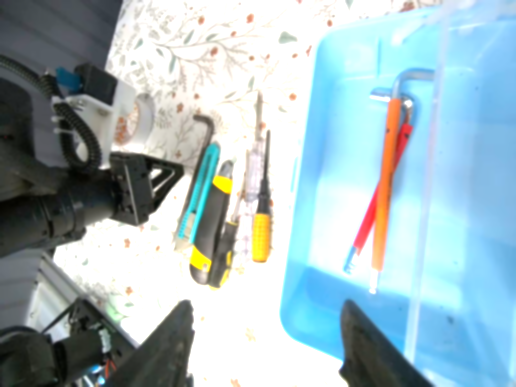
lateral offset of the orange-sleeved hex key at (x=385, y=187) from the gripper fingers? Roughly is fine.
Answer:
12 cm to the right
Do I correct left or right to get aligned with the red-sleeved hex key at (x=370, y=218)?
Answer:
right
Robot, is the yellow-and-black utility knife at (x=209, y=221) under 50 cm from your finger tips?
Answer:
yes
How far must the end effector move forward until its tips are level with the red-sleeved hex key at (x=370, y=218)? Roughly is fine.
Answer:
roughly 12 cm
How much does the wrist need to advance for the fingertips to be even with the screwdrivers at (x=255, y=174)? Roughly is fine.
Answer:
roughly 20 cm
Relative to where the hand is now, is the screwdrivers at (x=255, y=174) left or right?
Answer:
left
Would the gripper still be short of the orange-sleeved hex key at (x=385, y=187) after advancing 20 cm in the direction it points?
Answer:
no
